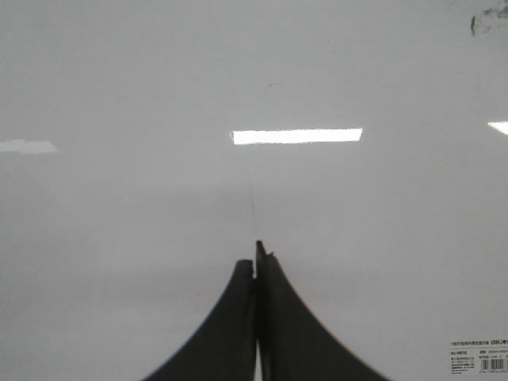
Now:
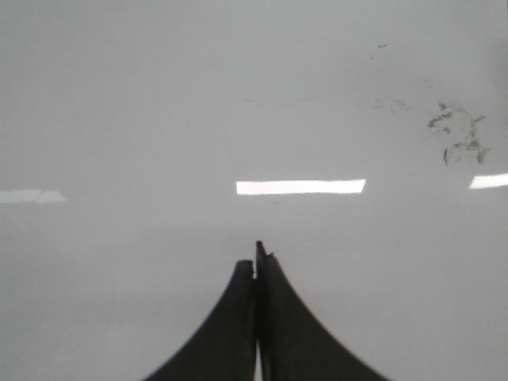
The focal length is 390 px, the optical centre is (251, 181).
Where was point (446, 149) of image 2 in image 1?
[474, 18]
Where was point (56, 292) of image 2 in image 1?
[15, 192]
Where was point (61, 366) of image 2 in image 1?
[26, 274]
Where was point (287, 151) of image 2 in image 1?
[283, 21]
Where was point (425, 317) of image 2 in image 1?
[440, 215]
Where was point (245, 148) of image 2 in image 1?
[232, 17]
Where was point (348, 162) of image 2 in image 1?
[357, 33]
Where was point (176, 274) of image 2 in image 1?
[153, 170]
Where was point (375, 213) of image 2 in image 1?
[386, 96]
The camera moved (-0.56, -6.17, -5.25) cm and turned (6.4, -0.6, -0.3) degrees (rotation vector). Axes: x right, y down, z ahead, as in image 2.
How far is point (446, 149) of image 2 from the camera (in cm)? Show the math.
Match in image 1: (474, 18)
Lens distortion: small
Corrected for the turn = (474, 18) rotated by (-6.4, 0.6, 0.3) degrees = (471, 67)
Parallax in y = 67 − 149 = -82 px
Pixels from centre = 67 − 181 = -114 px
Depth = (focal length × move down − pixels from centre × move ahead) ÷ parallax = (390 × (-6.17) − (-114) × (-5.25)) ÷ (-82) = (-2406.3 − 598.5) ÷ (-82) = -3004.8 ÷ (-82) = 36.6 cm
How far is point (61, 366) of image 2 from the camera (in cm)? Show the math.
Match in image 1: (26, 274)
Lens distortion: small
Corrected for the turn = (26, 274) rotated by (-6.4, 0.6, 0.3) degrees = (23, 320)
Parallax in y = 320 − 366 = -46 px
Pixels from centre = 320 − 181 = 139 px
Depth = (focal length × move down − pixels from centre × move ahead) ÷ parallax = (390 × (-6.17) − 139 × (-5.25)) ÷ (-46) = (-2406.3 − (-729.75)) ÷ (-46) = -1676.55 ÷ (-46) = 36.4 cm
